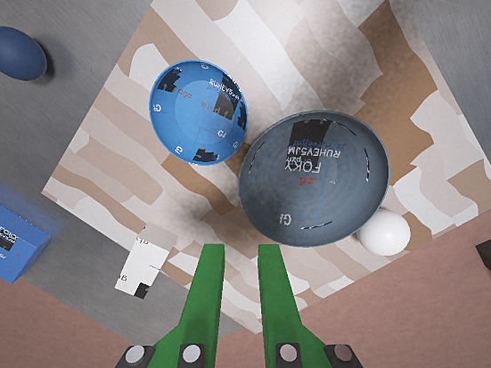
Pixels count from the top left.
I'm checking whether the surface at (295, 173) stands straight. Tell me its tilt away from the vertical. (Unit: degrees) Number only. 90
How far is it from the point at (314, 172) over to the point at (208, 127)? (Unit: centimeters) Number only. 13.3
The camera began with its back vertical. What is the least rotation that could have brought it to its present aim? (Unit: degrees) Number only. 66
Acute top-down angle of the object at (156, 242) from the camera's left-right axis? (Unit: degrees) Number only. 59
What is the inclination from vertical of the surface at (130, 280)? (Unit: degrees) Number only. 90
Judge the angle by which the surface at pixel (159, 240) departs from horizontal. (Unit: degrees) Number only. 90
